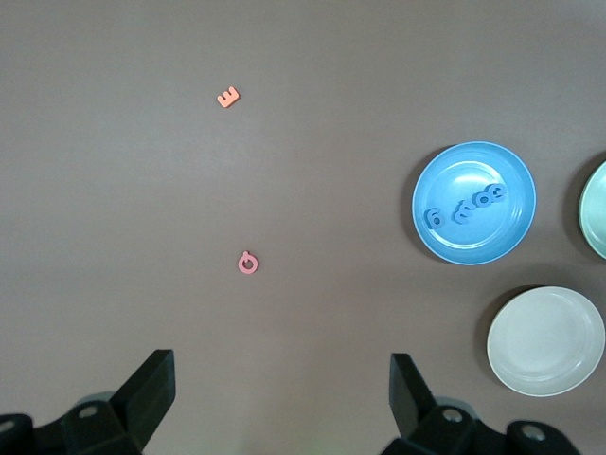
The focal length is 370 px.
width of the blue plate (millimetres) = 198
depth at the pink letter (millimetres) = 622
